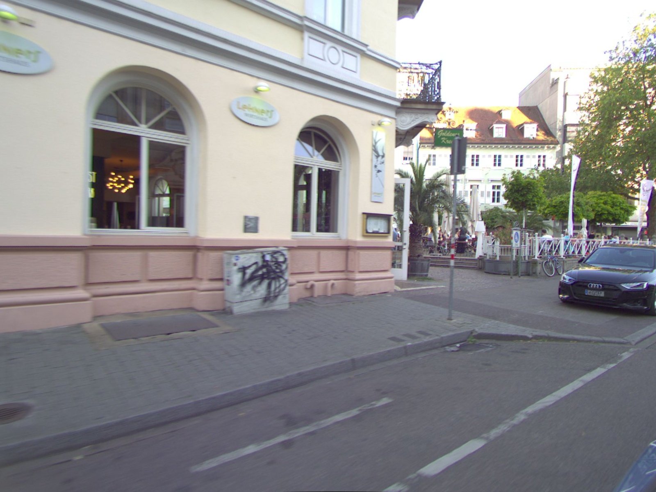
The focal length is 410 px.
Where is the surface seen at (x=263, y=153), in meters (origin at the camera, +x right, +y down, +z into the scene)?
(-1.21, -1.68, 7.68)

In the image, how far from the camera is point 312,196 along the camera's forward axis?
10813mm

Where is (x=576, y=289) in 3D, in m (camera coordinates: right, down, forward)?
(5.39, 0.91, 8.73)

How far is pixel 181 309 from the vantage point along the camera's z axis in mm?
6759

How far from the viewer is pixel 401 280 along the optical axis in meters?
11.8

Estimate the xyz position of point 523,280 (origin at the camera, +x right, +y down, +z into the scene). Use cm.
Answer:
(618, 105, 1273)

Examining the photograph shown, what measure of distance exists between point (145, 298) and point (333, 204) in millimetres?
4857

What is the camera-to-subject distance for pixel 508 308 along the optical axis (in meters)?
8.33

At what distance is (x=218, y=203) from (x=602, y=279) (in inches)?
310

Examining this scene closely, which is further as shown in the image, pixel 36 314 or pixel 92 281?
pixel 92 281

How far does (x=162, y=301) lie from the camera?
678 centimetres

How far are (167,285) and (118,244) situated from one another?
38.8 inches

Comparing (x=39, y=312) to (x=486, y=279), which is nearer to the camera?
(x=39, y=312)

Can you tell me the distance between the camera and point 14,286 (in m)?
5.40

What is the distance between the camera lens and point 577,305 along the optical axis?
8852mm

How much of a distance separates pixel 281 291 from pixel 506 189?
512 inches

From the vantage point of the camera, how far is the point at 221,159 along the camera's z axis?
7.14 m

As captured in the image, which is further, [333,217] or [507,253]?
[507,253]

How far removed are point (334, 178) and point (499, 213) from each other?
24977 mm

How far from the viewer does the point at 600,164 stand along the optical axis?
29488 millimetres

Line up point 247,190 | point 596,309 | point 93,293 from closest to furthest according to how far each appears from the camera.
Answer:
point 93,293 → point 247,190 → point 596,309

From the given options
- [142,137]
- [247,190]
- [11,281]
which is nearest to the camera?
[11,281]

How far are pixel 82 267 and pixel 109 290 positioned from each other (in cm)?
57
